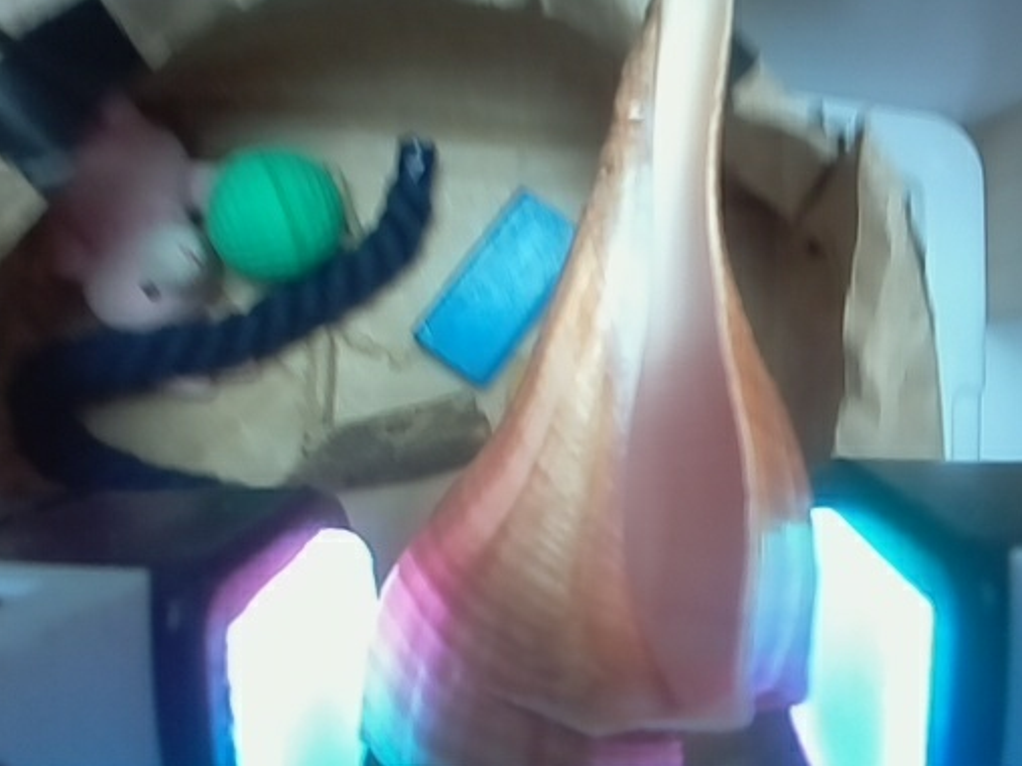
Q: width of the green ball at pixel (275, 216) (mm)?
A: ~39 mm
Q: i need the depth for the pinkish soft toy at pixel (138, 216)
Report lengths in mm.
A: ~173 mm
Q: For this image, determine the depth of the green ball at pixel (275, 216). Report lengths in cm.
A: ~18.0 cm
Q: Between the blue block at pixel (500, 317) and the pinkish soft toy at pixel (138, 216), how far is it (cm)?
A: ~10.7 cm
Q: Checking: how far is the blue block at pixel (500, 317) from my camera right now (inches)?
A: ~8.4 in
